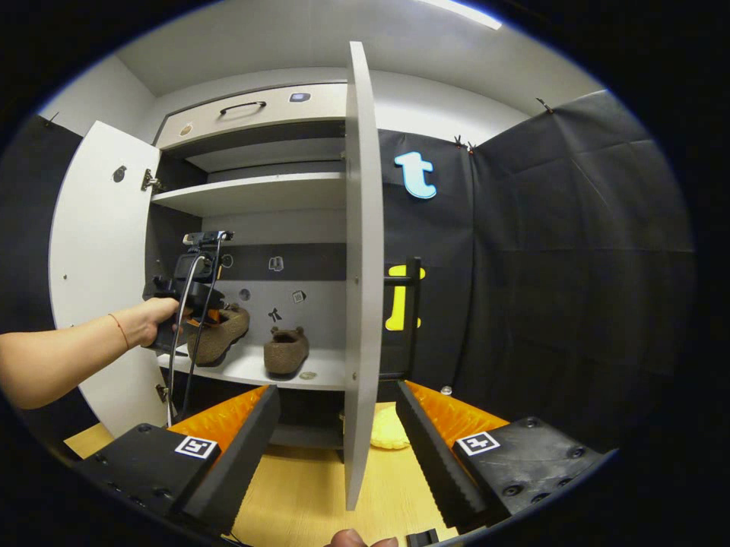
Question: So which is further, the spot at (x=463, y=307) or the spot at (x=287, y=355)?
A) the spot at (x=287, y=355)
B) the spot at (x=463, y=307)
Answer: B)

Question: So which is further, the spot at (x=277, y=299) or the spot at (x=322, y=382)?
A) the spot at (x=277, y=299)
B) the spot at (x=322, y=382)
Answer: A)

Question: So which is further, the spot at (x=187, y=426) or the spot at (x=181, y=365)?
A) the spot at (x=181, y=365)
B) the spot at (x=187, y=426)
Answer: A)

Question: Please report the distance between the lens and the spot at (x=337, y=432).
A) 32.2 cm
B) 65.8 cm
C) 46.1 cm
D) 94.1 cm
Answer: C)

